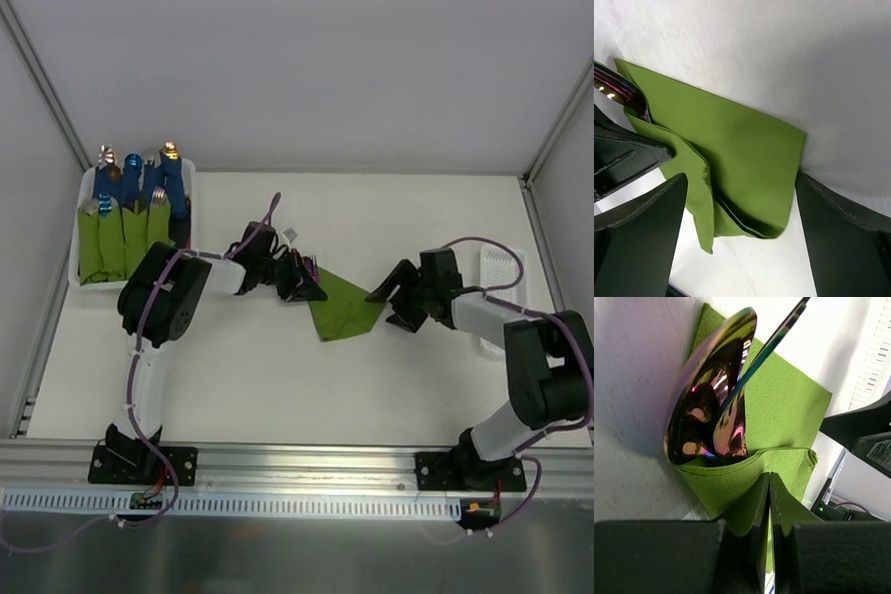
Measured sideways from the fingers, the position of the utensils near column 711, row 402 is 1.6 cm to the left.
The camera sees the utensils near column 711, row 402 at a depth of 8.8 cm.
